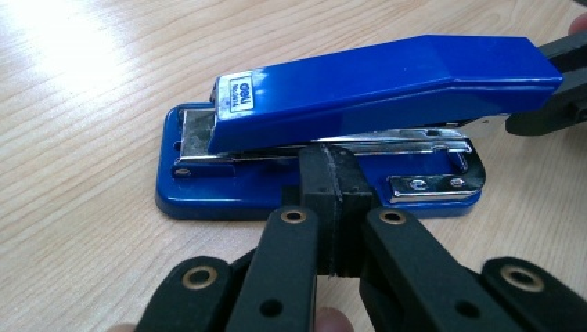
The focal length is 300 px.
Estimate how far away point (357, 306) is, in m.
0.103
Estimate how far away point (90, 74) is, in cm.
14.1
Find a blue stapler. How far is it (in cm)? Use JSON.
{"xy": [393, 100], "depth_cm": 8.9}
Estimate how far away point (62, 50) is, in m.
0.146
